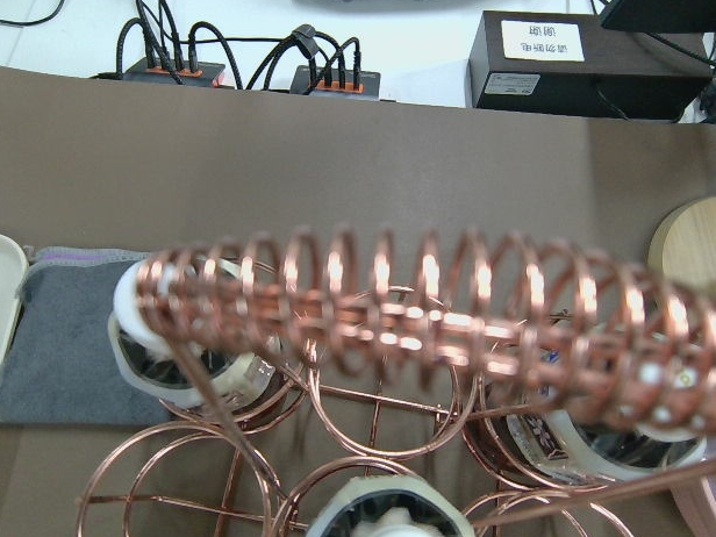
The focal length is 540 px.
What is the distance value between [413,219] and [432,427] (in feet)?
0.52

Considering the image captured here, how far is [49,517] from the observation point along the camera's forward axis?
34.1 centimetres

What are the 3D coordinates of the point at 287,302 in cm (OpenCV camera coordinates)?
(-1.0, 0.5, 7.3)

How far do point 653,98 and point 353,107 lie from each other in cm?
33.2

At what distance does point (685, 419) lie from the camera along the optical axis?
0.228 ft

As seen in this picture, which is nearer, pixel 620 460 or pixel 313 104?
pixel 620 460

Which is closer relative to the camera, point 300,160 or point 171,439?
point 171,439

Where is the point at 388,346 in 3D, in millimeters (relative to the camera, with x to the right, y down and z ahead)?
(5, 12, 80)

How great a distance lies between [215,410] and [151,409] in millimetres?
265

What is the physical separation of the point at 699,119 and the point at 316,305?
0.67 m

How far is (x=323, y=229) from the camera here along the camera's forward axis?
0.42 meters

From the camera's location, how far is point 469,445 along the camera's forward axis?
345mm

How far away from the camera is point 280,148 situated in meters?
0.45

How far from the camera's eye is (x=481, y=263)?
9.5cm

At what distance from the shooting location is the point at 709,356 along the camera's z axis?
0.223ft

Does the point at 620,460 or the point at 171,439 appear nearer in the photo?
the point at 620,460

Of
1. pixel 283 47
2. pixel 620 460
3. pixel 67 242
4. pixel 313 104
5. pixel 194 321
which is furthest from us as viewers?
pixel 283 47

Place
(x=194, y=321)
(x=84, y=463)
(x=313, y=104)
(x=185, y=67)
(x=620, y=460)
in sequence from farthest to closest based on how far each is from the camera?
(x=185, y=67) > (x=313, y=104) > (x=84, y=463) > (x=620, y=460) > (x=194, y=321)

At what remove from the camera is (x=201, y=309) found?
71mm

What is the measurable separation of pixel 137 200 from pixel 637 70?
1.598 feet

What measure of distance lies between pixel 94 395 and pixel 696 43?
2.099 ft

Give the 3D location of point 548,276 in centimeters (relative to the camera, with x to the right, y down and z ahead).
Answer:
(14.6, 0.6, 41.3)

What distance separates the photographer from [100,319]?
14.99 inches
